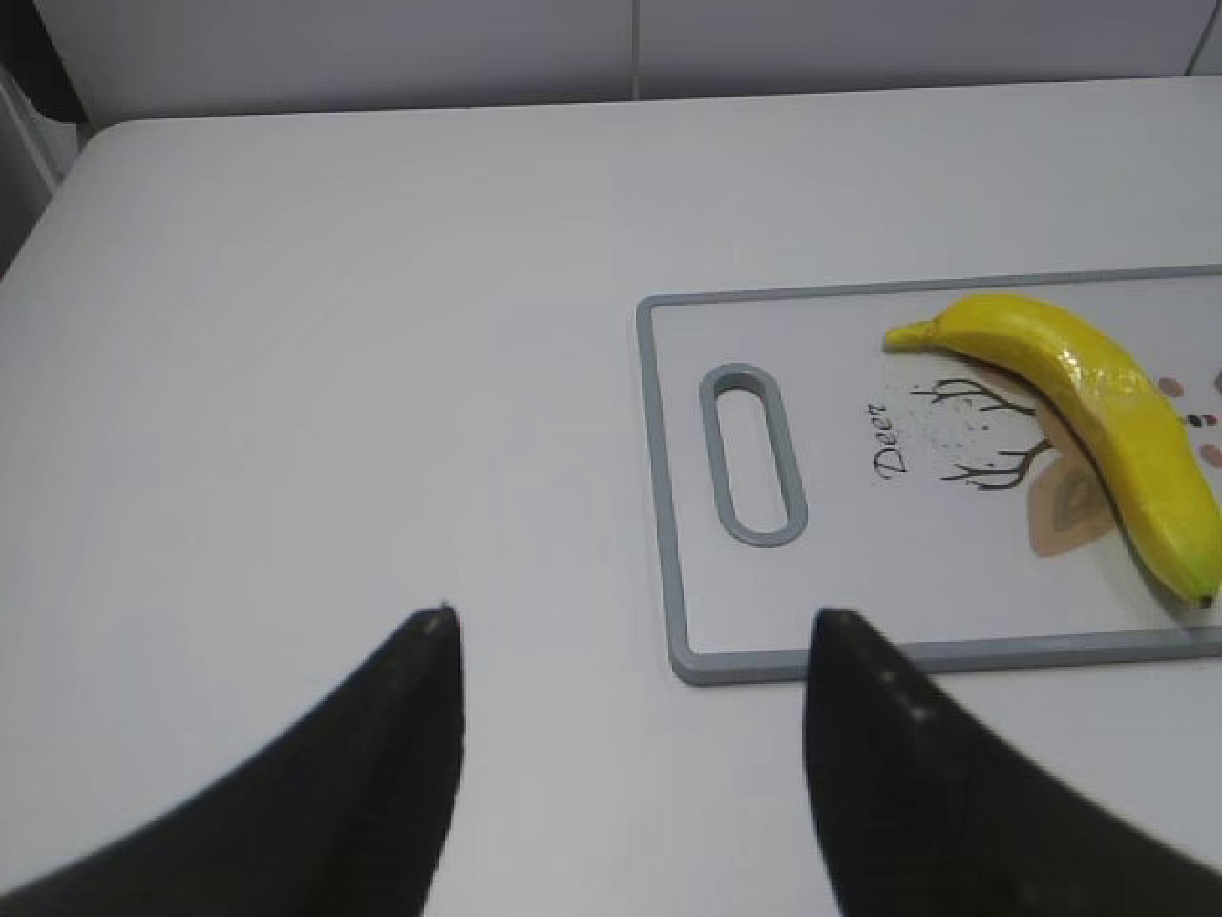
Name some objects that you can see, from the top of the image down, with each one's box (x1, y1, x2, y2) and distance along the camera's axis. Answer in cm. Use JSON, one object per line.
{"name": "white cutting board", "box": [638, 273, 1222, 684], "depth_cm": 40.9}
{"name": "yellow banana", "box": [884, 294, 1222, 606], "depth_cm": 39.4}

